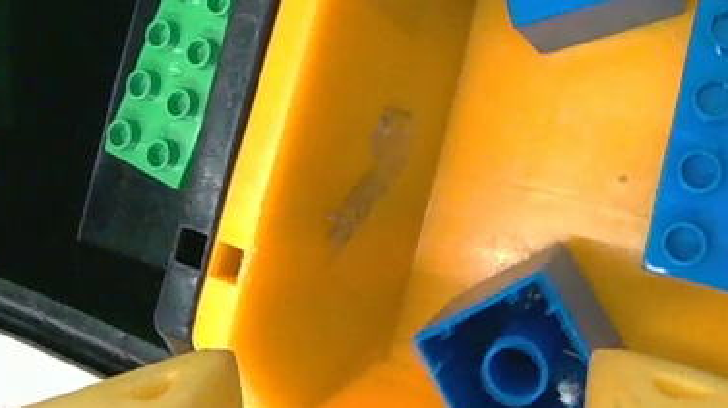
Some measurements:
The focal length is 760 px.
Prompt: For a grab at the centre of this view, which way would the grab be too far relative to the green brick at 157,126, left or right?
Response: Right

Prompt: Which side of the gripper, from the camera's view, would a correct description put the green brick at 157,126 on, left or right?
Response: Left

